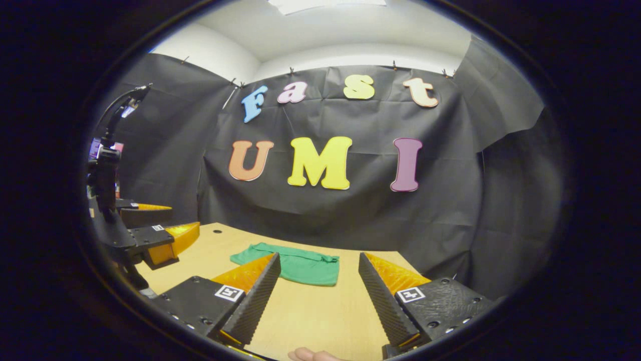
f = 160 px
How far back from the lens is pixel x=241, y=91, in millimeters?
I'd say 1116 millimeters.
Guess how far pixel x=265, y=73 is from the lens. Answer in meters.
Somewhere near 1.130 meters.
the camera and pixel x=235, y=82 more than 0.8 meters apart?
yes
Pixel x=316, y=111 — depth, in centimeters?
About 89.5 centimeters from the camera.
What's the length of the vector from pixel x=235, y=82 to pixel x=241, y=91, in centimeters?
Roughly 19.7 centimeters in a straight line.
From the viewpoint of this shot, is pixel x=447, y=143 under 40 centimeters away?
no
